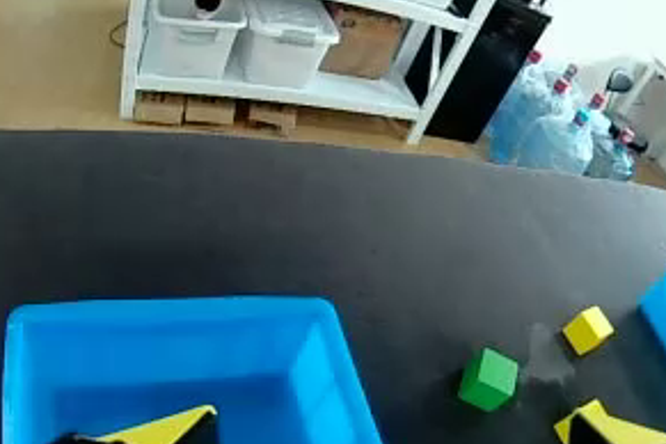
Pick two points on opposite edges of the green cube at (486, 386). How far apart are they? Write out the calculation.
Physical size ~ 4.1 cm
Edges: (476, 407), (502, 355)
Apparent size = sqrt((502 - 476)**2 + (407 - 355)**2) = 58 px
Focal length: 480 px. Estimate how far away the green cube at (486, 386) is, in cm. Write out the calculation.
Distance = focal length * physical size / apparent size = 480 * 4.1 / 58 = 33.9 cm
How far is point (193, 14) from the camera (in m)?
1.21
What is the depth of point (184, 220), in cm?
33.3
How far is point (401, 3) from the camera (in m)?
1.41
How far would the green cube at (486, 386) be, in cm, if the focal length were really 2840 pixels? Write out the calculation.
Distance = focal length * physical size / apparent size = 2840 * 4.1 / 58 = 200.8 cm
